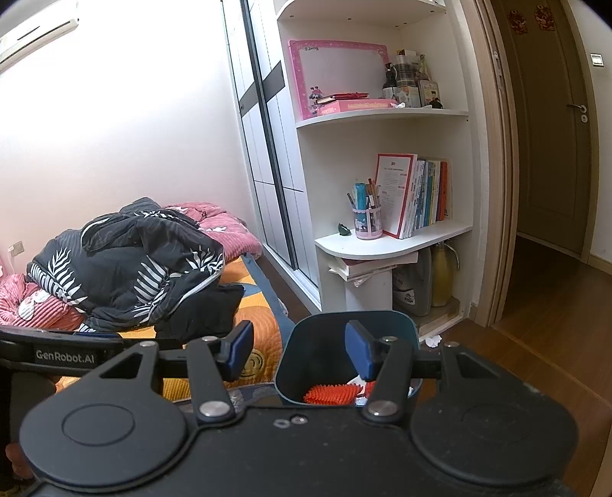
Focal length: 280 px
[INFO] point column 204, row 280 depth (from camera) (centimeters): 76.0
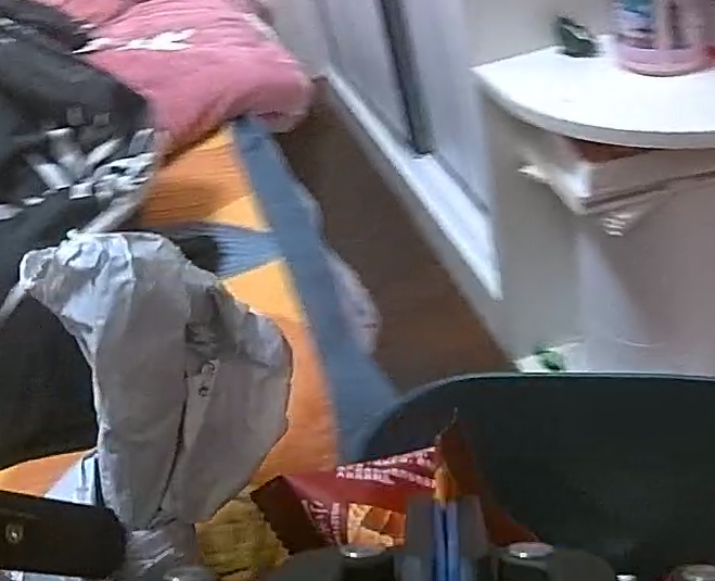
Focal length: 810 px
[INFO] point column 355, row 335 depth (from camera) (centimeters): 60.8
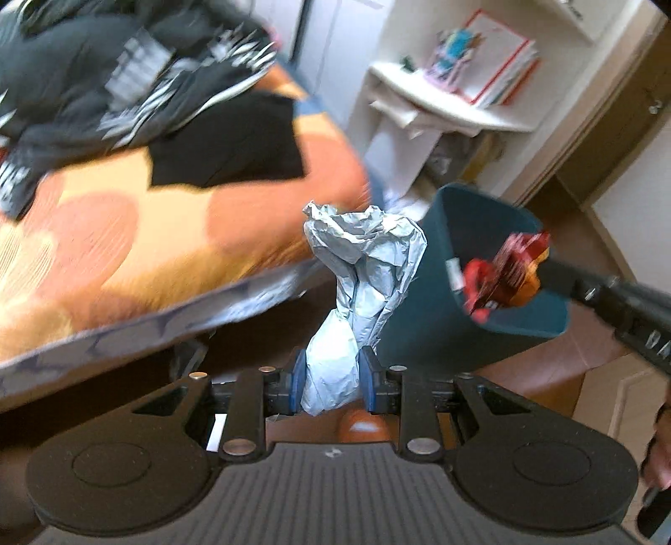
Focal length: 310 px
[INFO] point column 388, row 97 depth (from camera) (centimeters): 74.7
